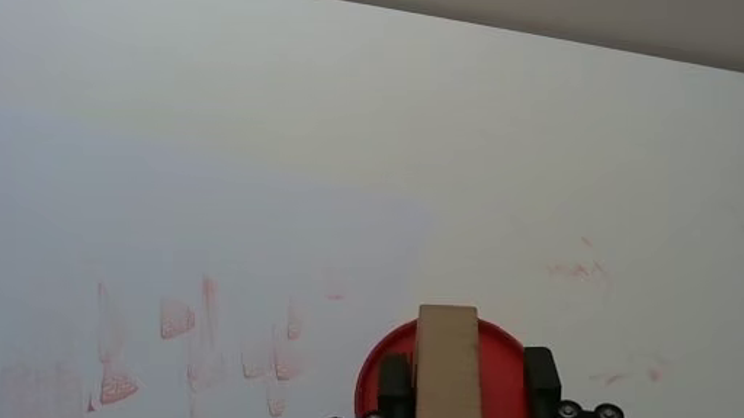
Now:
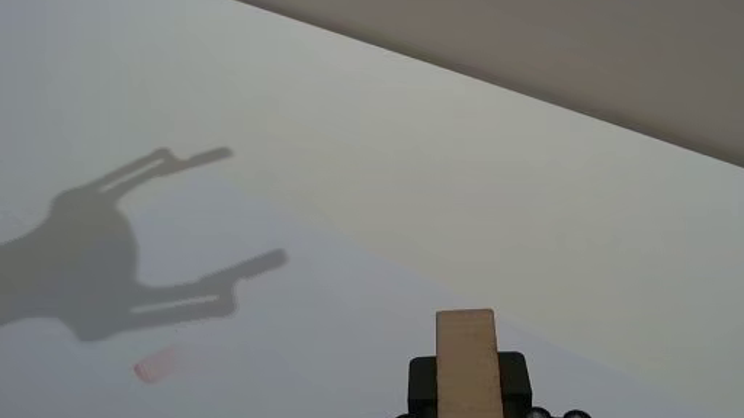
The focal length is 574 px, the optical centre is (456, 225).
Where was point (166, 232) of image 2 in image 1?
out of view
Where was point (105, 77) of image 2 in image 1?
out of view
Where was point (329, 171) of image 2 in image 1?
[43, 66]
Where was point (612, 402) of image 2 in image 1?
[300, 192]
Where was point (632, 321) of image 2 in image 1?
[325, 134]
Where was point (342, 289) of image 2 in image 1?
[54, 153]
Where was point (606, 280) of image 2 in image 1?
[305, 110]
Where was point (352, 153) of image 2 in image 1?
[68, 48]
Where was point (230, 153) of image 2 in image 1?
out of view
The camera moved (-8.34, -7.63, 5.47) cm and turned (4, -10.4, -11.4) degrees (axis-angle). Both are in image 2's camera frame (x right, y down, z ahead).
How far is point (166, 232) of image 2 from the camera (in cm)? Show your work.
In image 1: out of view, so can't triangulate
Estimated depth ≈ 26.9 cm
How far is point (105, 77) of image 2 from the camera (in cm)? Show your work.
In image 1: out of view, so can't triangulate
Estimated depth ≈ 35.2 cm
